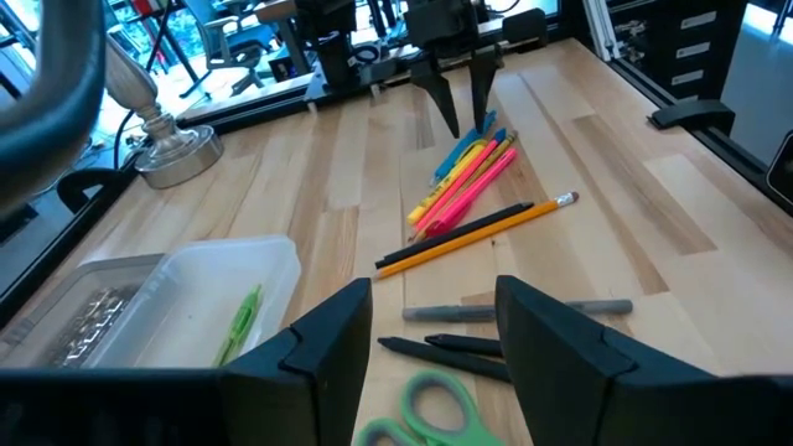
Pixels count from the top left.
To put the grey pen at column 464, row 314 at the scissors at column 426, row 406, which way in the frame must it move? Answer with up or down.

Down.

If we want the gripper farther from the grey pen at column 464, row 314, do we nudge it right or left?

Left.

